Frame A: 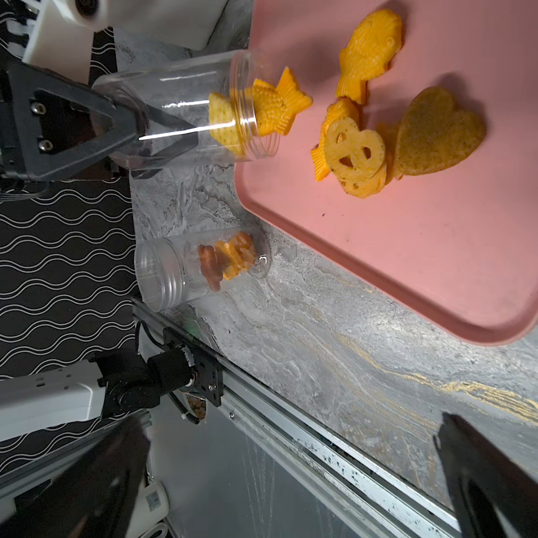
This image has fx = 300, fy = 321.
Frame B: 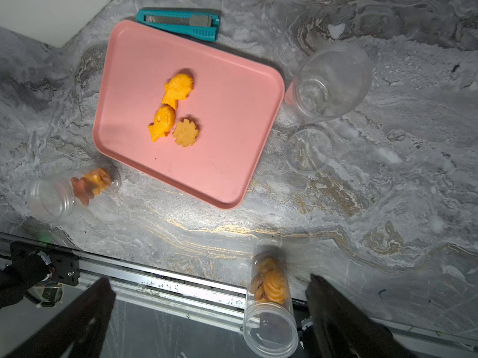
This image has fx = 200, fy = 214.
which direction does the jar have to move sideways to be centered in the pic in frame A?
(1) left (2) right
2
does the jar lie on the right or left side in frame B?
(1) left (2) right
1
